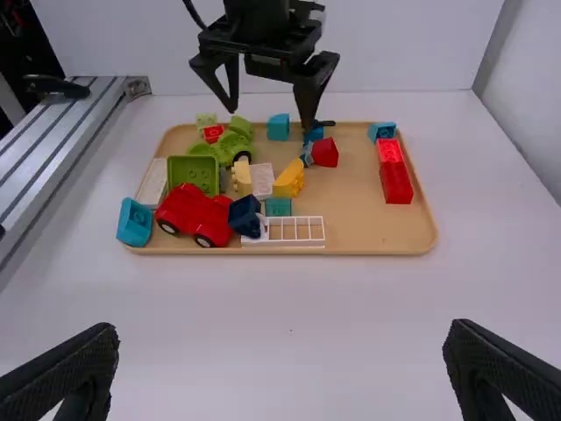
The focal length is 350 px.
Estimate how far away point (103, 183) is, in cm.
49.4
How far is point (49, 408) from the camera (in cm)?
6.9
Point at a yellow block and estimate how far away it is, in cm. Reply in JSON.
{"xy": [289, 183], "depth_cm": 43.5}
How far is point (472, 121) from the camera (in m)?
0.584
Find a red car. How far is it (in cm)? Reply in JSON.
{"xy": [186, 212], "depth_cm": 39.7}
